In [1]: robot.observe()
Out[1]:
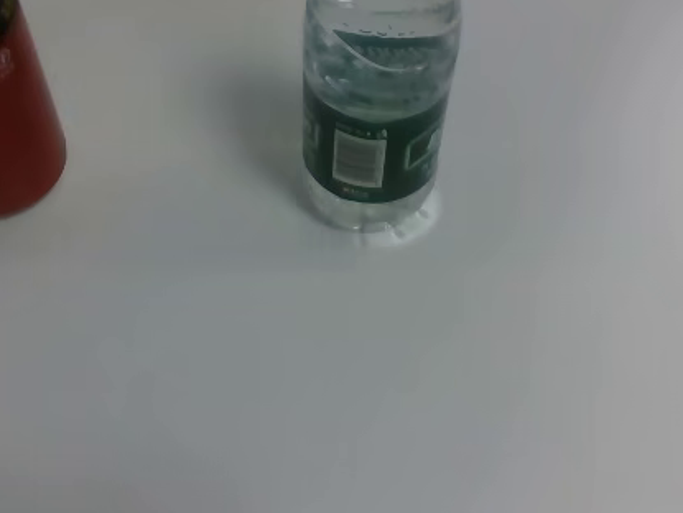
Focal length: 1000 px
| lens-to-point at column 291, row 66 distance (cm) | 50.1 |
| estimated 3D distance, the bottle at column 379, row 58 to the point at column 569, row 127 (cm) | 16.1 |
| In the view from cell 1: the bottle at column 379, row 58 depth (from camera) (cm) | 35.4 |
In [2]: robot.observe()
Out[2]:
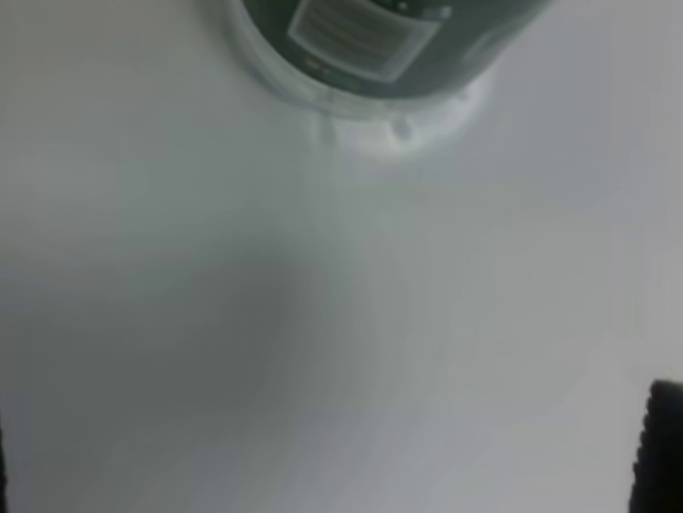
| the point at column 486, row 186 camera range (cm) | 21.8 |
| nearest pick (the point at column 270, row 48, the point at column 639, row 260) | point at column 270, row 48 |
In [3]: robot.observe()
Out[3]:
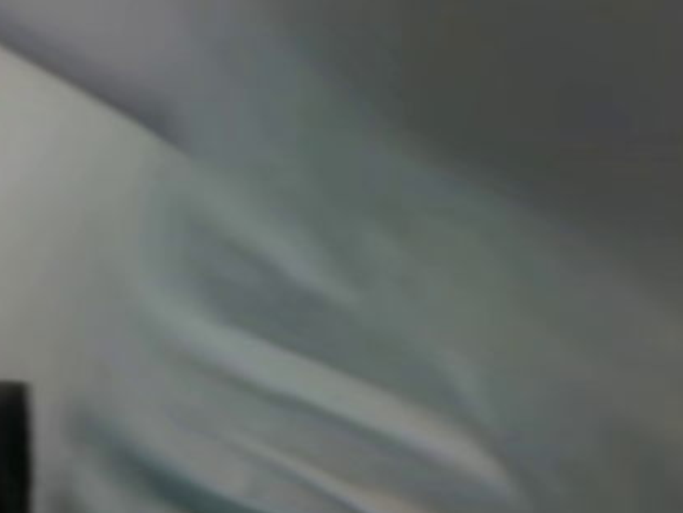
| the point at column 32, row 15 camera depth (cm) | 27.3 |
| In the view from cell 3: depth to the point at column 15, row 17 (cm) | 27.4 |
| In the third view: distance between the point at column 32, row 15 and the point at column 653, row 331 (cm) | 18.3 |
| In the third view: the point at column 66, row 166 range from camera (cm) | 25.0 |
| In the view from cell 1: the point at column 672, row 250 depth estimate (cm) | 44.4 |
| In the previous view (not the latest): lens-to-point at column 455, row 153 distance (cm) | 21.7 |
